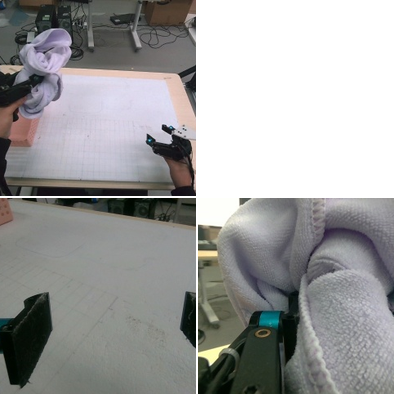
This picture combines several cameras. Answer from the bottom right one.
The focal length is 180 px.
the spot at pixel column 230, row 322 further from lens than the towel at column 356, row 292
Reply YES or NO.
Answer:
YES
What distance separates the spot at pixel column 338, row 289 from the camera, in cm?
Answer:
6.7cm
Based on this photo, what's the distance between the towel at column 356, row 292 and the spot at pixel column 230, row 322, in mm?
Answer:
1786mm
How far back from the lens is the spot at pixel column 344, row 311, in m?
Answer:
0.062m
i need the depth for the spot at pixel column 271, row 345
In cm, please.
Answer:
6.8cm
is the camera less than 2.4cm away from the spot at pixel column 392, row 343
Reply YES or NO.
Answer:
NO
